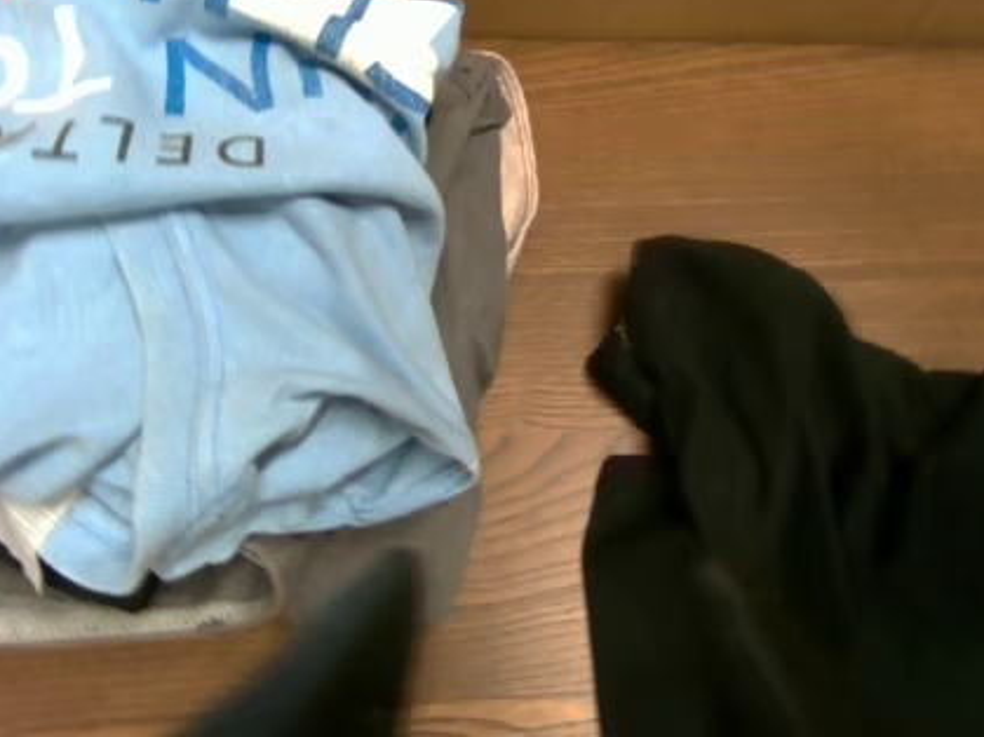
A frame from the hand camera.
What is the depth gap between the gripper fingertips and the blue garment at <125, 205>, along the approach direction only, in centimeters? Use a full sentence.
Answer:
The gripper's remaining advance to be level with the blue garment at <125, 205> is 12.6 cm.
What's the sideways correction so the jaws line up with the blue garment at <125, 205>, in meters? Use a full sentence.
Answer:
The left/right gap between the gripper fingers and the blue garment at <125, 205> measures 0.118 m to the left.
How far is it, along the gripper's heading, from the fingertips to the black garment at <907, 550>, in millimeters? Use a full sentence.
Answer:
Projected onto the approach axis, the distance from the fingertips to the black garment at <907, 550> comes to 212 mm.
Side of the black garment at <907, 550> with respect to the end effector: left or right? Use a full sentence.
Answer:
To line up with the black garment at <907, 550>, the gripper must shift right.
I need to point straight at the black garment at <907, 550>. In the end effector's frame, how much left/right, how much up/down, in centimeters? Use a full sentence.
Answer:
Aligning the claw with the black garment at <907, 550> in the gripper's frame takes 16.8 cm to the right and 19.3 cm down.
